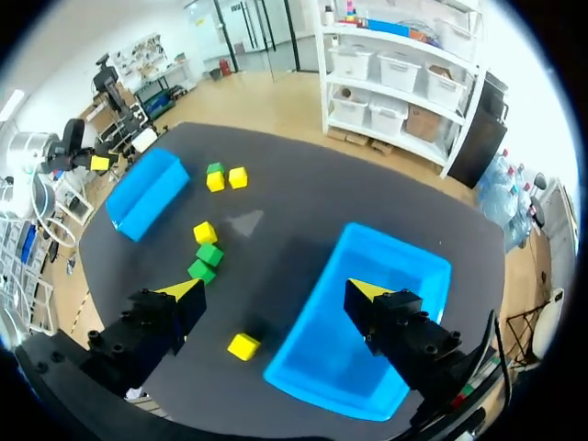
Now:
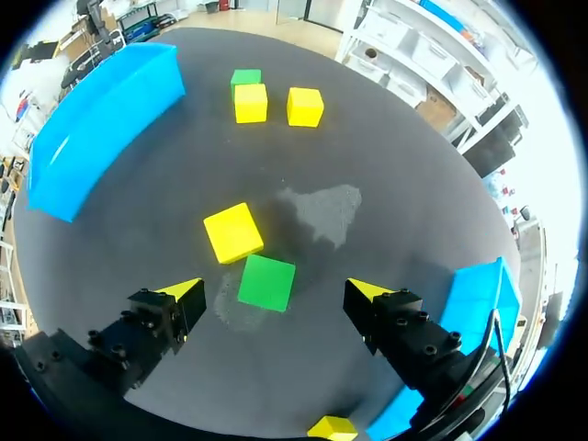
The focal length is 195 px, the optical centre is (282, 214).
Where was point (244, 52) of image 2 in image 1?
[219, 145]
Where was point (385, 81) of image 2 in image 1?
[368, 113]
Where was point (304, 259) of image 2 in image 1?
[231, 242]
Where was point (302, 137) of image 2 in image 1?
[238, 193]
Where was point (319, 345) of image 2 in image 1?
[235, 280]
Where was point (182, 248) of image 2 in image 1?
[189, 243]
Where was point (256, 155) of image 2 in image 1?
[218, 205]
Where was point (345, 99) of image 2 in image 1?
[266, 164]
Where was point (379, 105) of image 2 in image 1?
[289, 158]
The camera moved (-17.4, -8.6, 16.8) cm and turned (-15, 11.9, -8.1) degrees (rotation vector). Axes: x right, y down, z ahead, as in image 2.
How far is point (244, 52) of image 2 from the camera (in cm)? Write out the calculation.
In image 1: (219, 145)
Lens distortion: too large to triangulate
Depth by eye ≈ 22.4 cm
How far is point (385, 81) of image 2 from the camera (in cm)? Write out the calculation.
In image 1: (368, 113)
Lens distortion: too large to triangulate
Depth by eye ≈ 99.0 cm
